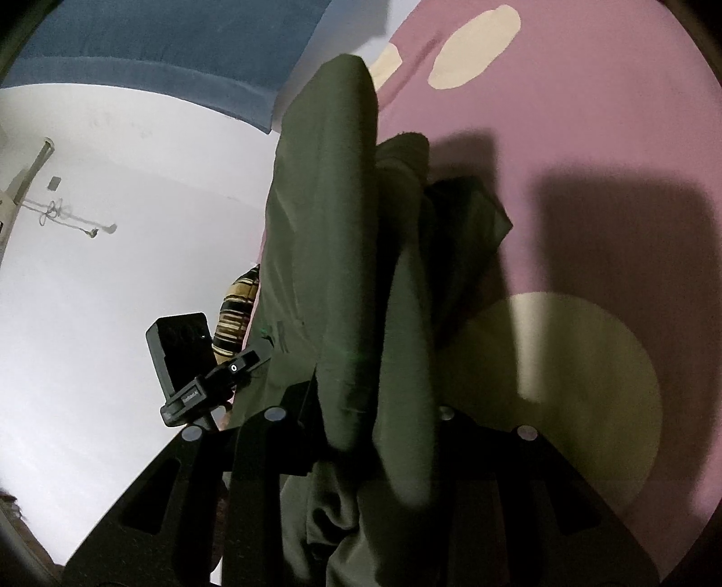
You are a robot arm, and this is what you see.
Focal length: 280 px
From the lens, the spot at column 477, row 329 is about 0.115 metres away.
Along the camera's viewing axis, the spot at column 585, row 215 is 0.076 metres out.
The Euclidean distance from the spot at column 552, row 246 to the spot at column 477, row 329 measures 0.049 metres.
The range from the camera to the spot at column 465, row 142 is 0.148 metres.
